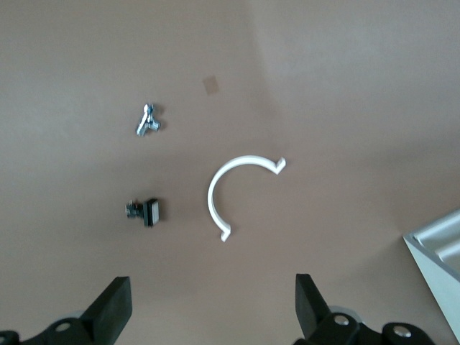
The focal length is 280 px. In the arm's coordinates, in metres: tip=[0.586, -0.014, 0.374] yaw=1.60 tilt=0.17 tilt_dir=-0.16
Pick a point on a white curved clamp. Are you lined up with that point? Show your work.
White curved clamp: pixel (274, 167)
Going straight down, the gripper lands at: (233, 157)
Error right in the image ≈ 0.077 m
Error up in the image ≈ -0.016 m
Image right, in the arm's axes = (cos(yaw), sin(yaw)) = (cos(1.60), sin(1.60)) = (-0.029, 1.000)
Image up, in the arm's axes = (-sin(yaw), cos(yaw)) = (-1.000, -0.029)
Move = error right * image right + error up * image up = 0.077 * (-0.029, 1.000) + (-0.016) * (-1.000, -0.029) = (0.014, 0.077) m
New position = tip + move = (0.586, -0.014) + (0.014, 0.077) = (0.600, 0.063) m
Distance to move = sqrt(0.014^2 + 0.077^2) = 0.078 m
Lined up (within 0.02 m)? 0.078 >= 0.02, so no
